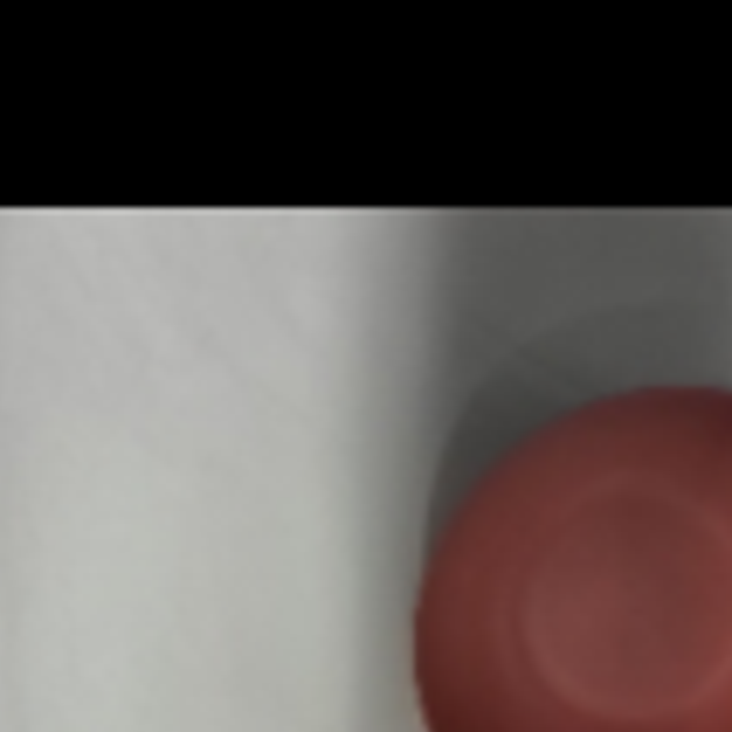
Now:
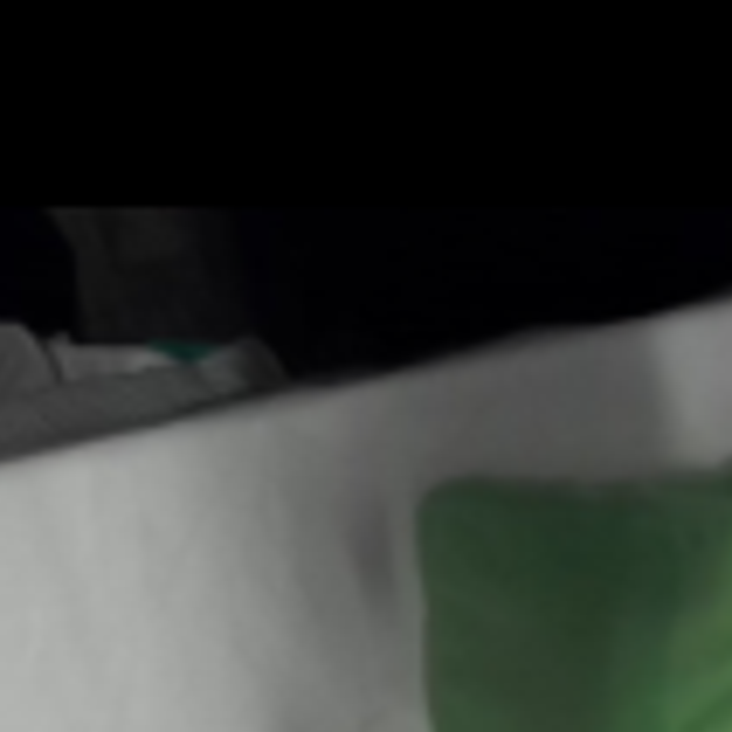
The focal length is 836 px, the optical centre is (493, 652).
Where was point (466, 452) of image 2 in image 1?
out of view
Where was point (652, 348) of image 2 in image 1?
out of view
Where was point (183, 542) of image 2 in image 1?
out of view
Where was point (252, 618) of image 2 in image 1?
out of view
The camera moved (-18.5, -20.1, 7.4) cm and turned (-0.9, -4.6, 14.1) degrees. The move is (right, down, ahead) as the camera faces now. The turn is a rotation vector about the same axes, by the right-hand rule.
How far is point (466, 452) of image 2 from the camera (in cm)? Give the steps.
Same point in image 1: out of view, so can't triangulate
Estimated depth ≈ 20.7 cm
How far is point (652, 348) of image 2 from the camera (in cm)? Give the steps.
Same point in image 1: out of view, so can't triangulate
Estimated depth ≈ 20.3 cm
